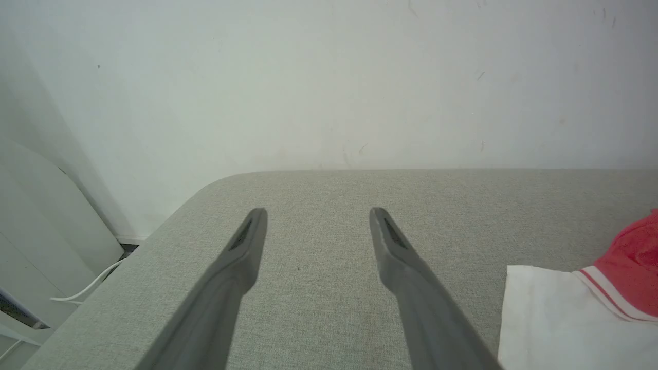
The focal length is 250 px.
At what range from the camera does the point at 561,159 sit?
482 millimetres

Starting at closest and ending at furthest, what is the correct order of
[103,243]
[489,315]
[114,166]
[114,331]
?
1. [489,315]
2. [114,331]
3. [114,166]
4. [103,243]

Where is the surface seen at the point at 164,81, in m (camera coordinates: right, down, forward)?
(-0.343, -0.203, 0.517)

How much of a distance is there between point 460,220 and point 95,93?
773 millimetres

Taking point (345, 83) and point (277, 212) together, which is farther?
point (345, 83)

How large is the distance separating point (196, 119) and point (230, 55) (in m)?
0.171

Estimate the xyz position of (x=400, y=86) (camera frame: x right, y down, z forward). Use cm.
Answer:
(13.3, -16.9, 45.9)

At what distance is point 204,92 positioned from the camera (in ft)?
1.700

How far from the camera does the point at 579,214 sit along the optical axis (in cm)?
24.6

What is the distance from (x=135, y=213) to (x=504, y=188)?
93.7 cm

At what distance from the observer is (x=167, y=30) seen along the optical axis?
18.08 inches

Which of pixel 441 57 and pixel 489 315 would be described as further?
pixel 441 57

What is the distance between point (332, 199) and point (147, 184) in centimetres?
61.6

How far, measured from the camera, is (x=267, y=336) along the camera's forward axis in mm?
190

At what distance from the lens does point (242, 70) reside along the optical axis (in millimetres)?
484

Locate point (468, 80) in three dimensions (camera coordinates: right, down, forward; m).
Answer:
(0.246, -0.173, 0.436)

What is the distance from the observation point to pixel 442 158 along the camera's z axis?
20.43 inches

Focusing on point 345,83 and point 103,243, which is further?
point 103,243

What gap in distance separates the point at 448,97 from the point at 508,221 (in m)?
0.284

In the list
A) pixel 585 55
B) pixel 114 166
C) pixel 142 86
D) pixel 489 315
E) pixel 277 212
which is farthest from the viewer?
pixel 114 166

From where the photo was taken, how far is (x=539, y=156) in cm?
48.7

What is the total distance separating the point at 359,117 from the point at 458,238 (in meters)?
0.323

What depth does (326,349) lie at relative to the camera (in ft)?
0.578
